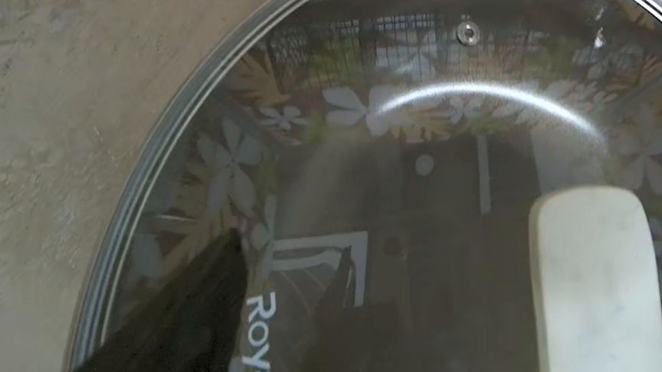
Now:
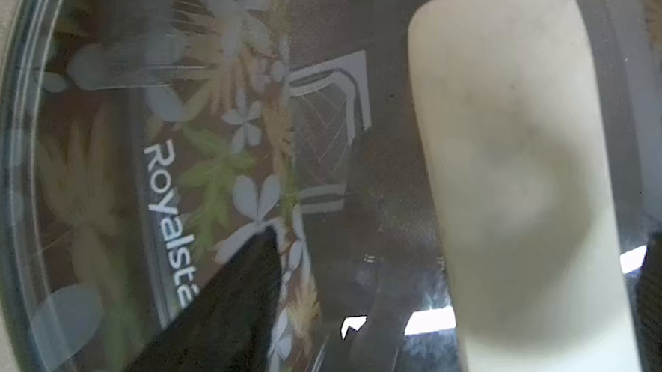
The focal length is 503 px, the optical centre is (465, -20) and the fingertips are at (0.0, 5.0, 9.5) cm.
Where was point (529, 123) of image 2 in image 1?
[617, 304]
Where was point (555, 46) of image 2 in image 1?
[633, 244]
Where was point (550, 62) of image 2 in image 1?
[630, 256]
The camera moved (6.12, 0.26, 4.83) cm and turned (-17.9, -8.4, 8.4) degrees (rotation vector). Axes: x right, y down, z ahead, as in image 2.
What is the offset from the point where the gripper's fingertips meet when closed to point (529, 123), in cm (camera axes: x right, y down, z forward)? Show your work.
Same point in image 1: (617, 304)
Lens distortion: small
Corrected for the turn = (617, 304) rotated by (17.9, 8.4, -8.4) degrees = (708, 98)
Disparity in x = 708 - 529 = 179 px
Pixels from centre = 708 - 465 = 243 px
Depth = (focal length * move right - pixels from centre * move ahead) / disparity = (503 * 6.12 - 243 * 4.83) / 179 = (3078.36 - 1173.69) / 179 = 1904.67 / 179 = 10.6 cm
Right of the camera = (x - centre x) * depth / focal length = (529 - 465) * 10.6 / 503 = 1.3 cm
Down from the camera = (y - centre y) * depth / focal length = (123 - (-20)) * 10.6 / 503 = 3.0 cm
From the fingertips = (right, down, depth) - fingertips = (1.3, 3.0, 10.6) - (0.0, 5.0, 9.5) = (1.3, -2.0, 1.1) cm
Is that point where the fingertips would close? no
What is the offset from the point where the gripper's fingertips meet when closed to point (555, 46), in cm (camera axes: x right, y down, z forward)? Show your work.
Same point in image 1: (633, 244)
Lens distortion: small
Corrected for the turn = (633, 244) rotated by (17.9, 8.4, -8.4) degrees = (723, 47)
Disparity in x = 723 - 555 = 168 px
Pixels from centre = 723 - 465 = 258 px
Depth = (focal length * move right - pixels from centre * move ahead) / disparity = (503 * 6.12 - 258 * 4.83) / 168 = (3078.36 - 1246.14) / 168 = 1832.22 / 168 = 10.9 cm
Right of the camera = (x - centre x) * depth / focal length = (555 - 465) * 10.9 / 503 = 2.0 cm
Down from the camera = (y - centre y) * depth / focal length = (46 - (-20)) * 10.9 / 503 = 1.4 cm
From the fingertips = (right, down, depth) - fingertips = (2.0, 1.4, 10.9) - (0.0, 5.0, 9.5) = (2.0, -3.6, 1.4) cm
Is that point where the fingertips would close? no
